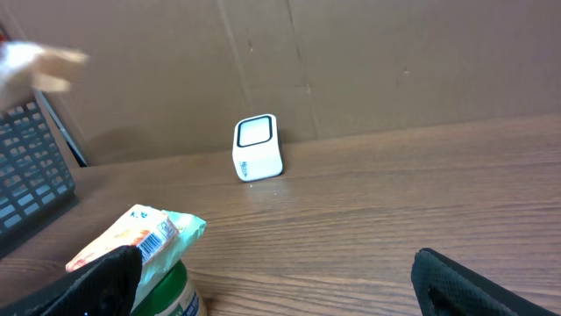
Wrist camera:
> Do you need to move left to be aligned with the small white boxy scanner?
Yep
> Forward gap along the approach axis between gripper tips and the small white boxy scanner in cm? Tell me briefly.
Roughly 41.4 centimeters ahead of the tips.
